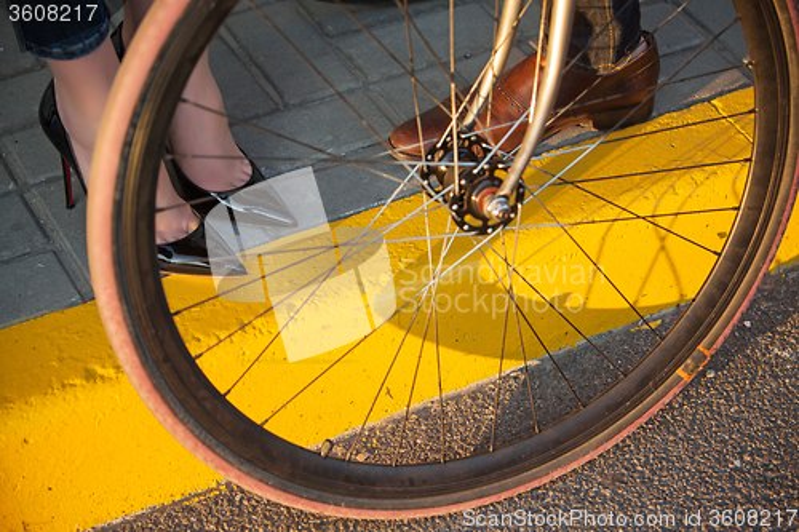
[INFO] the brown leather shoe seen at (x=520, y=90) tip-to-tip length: 28.3 centimetres.
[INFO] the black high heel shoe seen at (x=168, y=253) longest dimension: 23.7 centimetres.
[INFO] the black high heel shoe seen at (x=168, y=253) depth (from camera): 77.2 centimetres.
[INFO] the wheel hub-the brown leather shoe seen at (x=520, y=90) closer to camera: The wheel hub.
